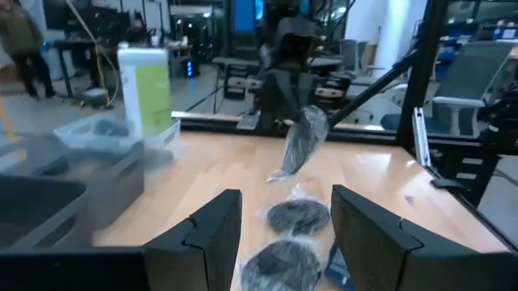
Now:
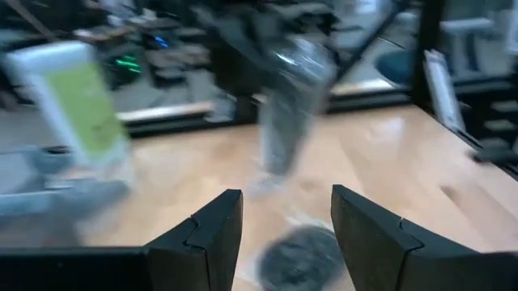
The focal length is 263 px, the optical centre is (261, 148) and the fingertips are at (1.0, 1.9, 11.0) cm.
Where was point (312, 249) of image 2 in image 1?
[307, 211]
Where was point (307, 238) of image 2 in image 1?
[304, 204]
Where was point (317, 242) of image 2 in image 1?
[312, 208]
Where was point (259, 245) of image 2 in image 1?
[268, 206]
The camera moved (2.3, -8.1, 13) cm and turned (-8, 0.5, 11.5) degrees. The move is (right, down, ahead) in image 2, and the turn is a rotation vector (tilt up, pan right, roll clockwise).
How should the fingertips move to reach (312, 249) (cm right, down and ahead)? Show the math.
In image 1: (307, 211)
Lens distortion: small
Corrected for the turn = (307, 211) rotated by (8, -0.5, -11.5) degrees = (311, 163)
Disparity in y = 163 - 249 = -86 px
Pixels from centre = 163 - 148 = 15 px
Depth = (focal length × move down - pixels from centre × move ahead) / disparity = (263 × (-8.1) - 15 × 13) / (-86) = (-2130.3 - 195) / (-86) = -2325.3 / (-86) = 27.0 cm
Right of the camera = (x - centre x) × depth / focal length = (312 - 261) × 27.0 / 263 = 5.2 cm
Down from the camera = (y - centre y) × depth / focal length = (249 - 148) × 27.0 / 263 = 10.4 cm
From the fingertips = (right, down, depth) - fingertips = (5.2, 10.4, 27.0) - (1.0, 1.9, 11.0) = (4.2, 8.5, 16.0) cm
Between the fingers? no
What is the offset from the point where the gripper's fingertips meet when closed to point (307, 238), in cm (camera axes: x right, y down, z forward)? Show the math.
In image 1: (304, 204)
Lens distortion: small
Corrected for the turn = (304, 204) rotated by (8, -0.5, -11.5) degrees = (307, 157)
Disparity in y = 157 - 238 = -81 px
Pixels from centre = 157 - 148 = 9 px
Depth = (focal length × move down - pixels from centre × move ahead) / disparity = (263 × (-8.1) - 9 × 13) / (-81) = (-2130.3 - 117) / (-81) = -2247.3 / (-81) = 27.7 cm
Right of the camera = (x - centre x) × depth / focal length = (307 - 261) × 27.7 / 263 = 4.8 cm
Down from the camera = (y - centre y) × depth / focal length = (238 - 148) × 27.7 / 263 = 9.5 cm
From the fingertips = (right, down, depth) - fingertips = (4.8, 9.5, 27.7) - (1.0, 1.9, 11.0) = (3.8, 7.6, 16.7) cm
Between the fingers? no
